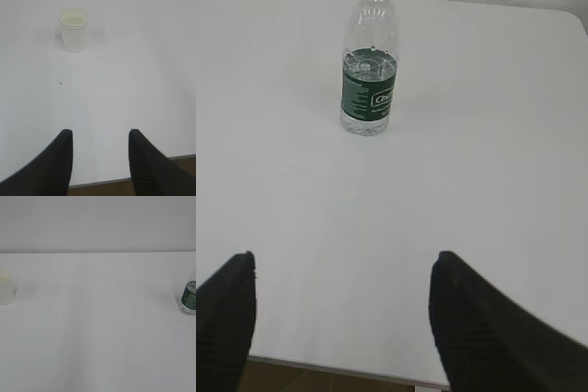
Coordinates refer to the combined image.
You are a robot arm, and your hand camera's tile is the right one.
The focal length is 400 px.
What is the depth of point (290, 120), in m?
0.486
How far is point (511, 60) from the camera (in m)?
0.572
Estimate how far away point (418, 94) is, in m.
0.521
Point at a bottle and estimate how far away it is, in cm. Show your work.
Location: (369, 70)
Edge pixels: (341, 66), (397, 68)
Span in the image = √((397 - 341)² + (68 - 66)²) = 56 px
Real span ≈ 5.7 cm
Depth = focal length × real span / span in the image = 400 × 5.7 / 56 = 40.7 cm
